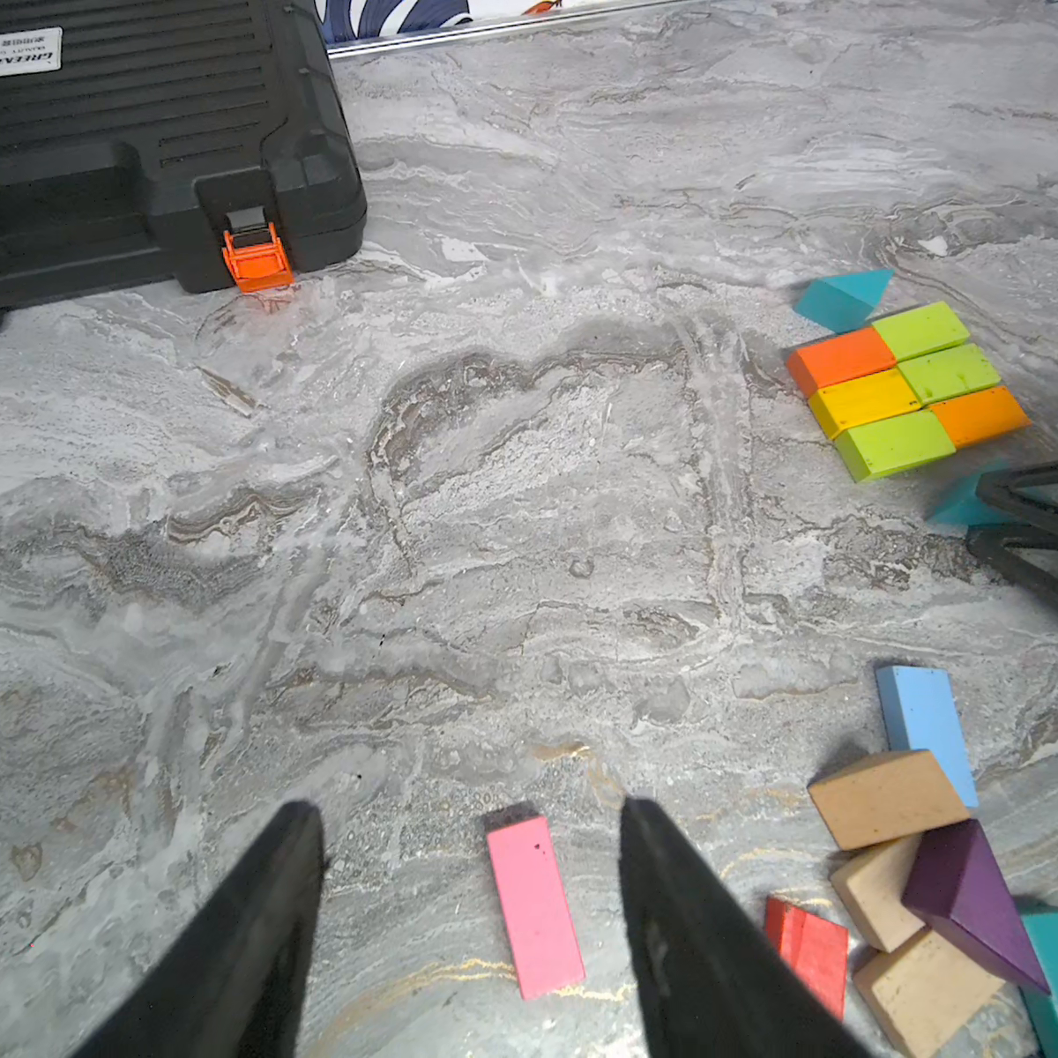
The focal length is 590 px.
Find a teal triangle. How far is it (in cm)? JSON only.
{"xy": [840, 298], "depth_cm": 39.4}
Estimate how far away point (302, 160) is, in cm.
35.2
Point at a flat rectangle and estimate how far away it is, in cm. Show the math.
Position in the image: (900, 396)
Opposite edges: (816, 418), (908, 384)
Span in pixels = √((908 - 816)² + (418 - 384)²) = 98 px
Real span ≈ 6.4 cm
Distance = focal length · real span / span in pixels = 590 · 6.4 / 98 = 38.5 cm
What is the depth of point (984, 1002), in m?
0.252
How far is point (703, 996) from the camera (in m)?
0.068
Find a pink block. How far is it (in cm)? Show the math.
Position in the image: (532, 904)
Opposite edges: (500, 908), (565, 891)
Span in pixels = √((565 - 500)² + (908 - 891)²) = 67 px
Real span ≈ 3.0 cm
Distance = focal length · real span / span in pixels = 590 · 3.0 / 67 = 26.4 cm
